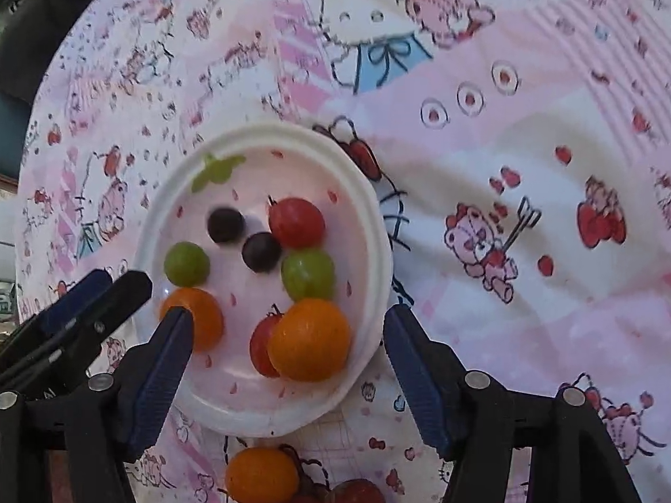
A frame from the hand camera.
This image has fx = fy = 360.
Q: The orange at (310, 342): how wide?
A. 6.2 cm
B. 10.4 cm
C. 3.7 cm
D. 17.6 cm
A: C
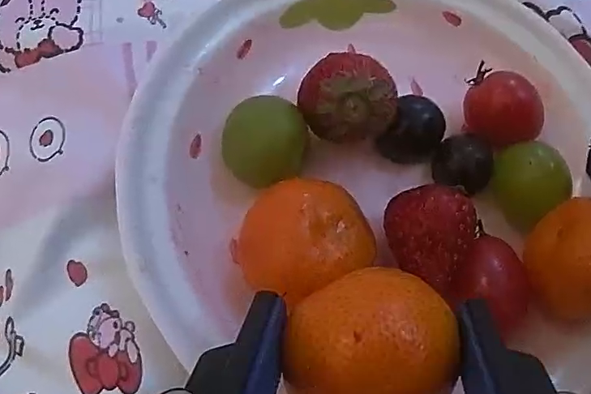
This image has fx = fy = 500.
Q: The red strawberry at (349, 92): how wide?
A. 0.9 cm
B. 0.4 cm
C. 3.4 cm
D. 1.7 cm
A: C
